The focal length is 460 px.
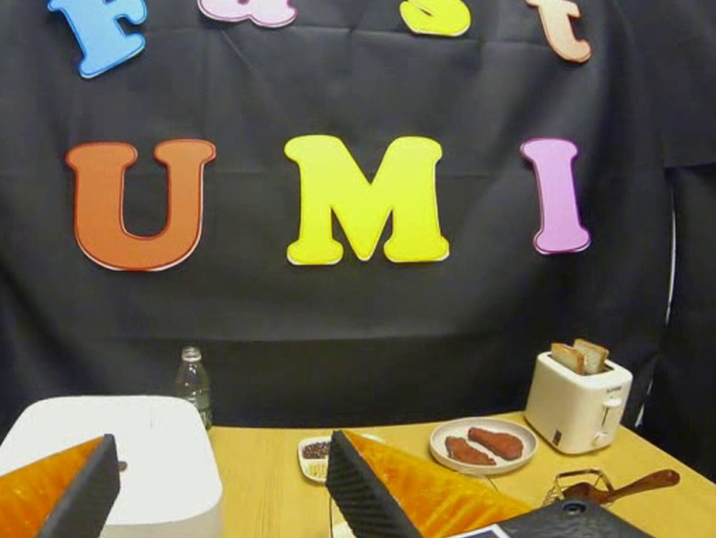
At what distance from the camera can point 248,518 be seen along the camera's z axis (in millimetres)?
491

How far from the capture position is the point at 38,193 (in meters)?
0.724

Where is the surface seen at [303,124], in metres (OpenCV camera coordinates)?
(-0.101, -0.331, 0.864)

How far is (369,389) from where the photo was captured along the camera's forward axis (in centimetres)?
92.3

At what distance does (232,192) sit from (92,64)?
45.7cm

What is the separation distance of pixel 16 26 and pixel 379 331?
114.3cm

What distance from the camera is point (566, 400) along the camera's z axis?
67.3 cm

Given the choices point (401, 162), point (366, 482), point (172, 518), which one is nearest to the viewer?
point (366, 482)

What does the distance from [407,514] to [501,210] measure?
0.921 metres

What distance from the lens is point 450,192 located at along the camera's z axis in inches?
37.01

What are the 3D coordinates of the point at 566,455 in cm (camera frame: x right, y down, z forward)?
(37.9, 35.3, 65.4)

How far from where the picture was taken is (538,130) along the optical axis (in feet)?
3.124

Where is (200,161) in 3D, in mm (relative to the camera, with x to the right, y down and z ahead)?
(-303, -242, 820)

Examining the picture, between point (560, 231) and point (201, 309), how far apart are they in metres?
0.802

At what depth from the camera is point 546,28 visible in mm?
937

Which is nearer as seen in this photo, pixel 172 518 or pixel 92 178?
pixel 172 518

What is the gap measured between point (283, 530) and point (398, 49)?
101.6 cm

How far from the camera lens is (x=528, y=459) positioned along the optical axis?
2.077 ft

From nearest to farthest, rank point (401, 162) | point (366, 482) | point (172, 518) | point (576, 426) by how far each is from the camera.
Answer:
point (366, 482) → point (172, 518) → point (576, 426) → point (401, 162)

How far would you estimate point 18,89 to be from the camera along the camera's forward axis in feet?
2.250

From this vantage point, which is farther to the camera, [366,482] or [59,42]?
[59,42]

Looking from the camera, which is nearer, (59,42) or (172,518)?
(172,518)

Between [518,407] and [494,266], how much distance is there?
38.3cm
